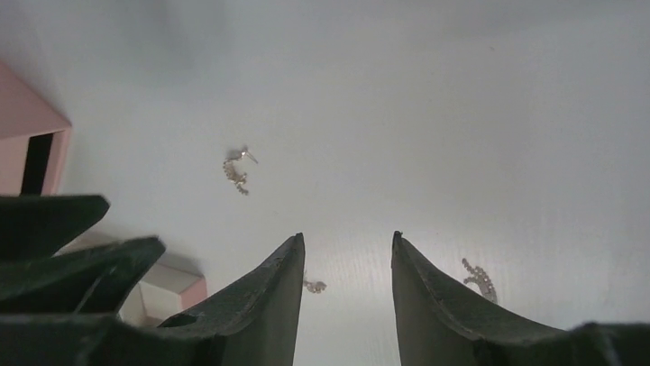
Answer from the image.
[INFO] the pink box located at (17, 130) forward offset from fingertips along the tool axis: 165 mm
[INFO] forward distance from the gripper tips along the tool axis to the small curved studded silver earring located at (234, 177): 124 mm
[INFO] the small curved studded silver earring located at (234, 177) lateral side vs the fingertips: Left
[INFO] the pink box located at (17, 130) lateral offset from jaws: Left: 274 mm
